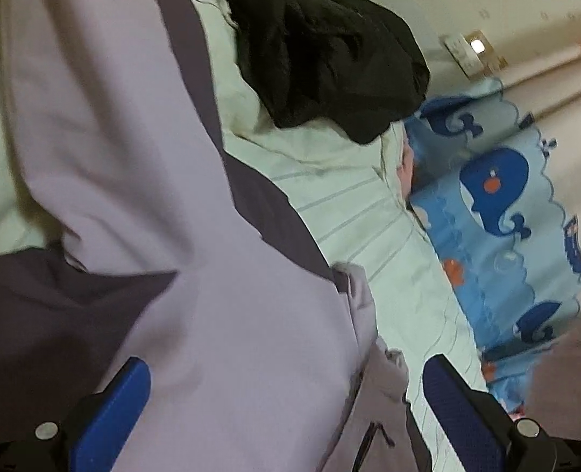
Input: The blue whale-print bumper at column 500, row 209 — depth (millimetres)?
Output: about 837 mm
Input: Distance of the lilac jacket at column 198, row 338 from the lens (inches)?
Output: about 8.2 in
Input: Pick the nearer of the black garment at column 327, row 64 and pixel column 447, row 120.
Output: the black garment at column 327, row 64
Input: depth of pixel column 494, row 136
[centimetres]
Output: about 80.4 cm
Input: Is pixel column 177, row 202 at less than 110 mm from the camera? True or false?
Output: false
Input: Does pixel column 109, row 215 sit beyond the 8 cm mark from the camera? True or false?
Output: true
